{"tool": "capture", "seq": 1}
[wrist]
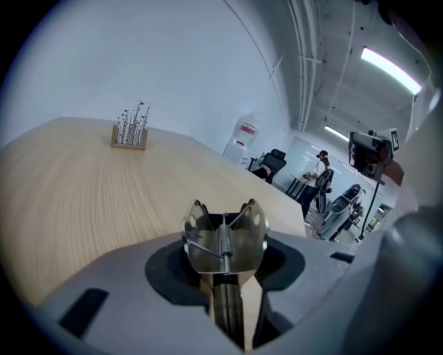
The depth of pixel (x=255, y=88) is 121 centimetres.
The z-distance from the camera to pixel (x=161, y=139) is 47 centimetres.
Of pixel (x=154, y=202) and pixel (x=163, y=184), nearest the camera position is pixel (x=154, y=202).
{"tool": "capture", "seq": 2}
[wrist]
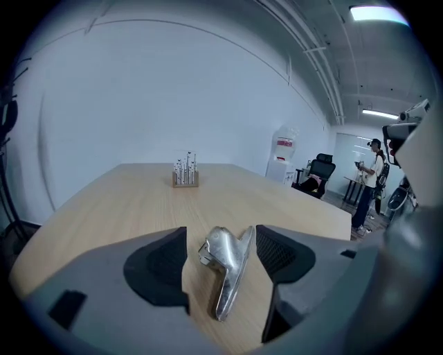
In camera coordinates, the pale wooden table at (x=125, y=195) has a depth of 28 centimetres.
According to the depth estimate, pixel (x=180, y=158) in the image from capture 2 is 40 centimetres from the camera.
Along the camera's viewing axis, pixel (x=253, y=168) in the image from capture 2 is 131 centimetres out.
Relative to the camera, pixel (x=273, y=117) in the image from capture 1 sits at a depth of 216 centimetres.
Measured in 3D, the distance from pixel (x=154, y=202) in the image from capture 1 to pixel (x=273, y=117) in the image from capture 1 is 279 centimetres.
